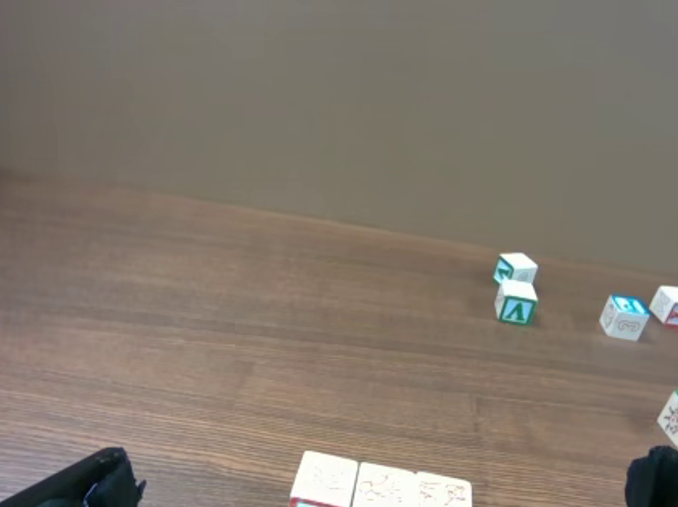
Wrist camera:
Along the approach direction, how far must the gripper still advance to reach the red-lettered cube at (387, 488)?
Answer: 123 mm
For the red-lettered cube at (387, 488), give the up-or-down offset from the gripper's boresight in the wrist image.
Answer: 134 mm down
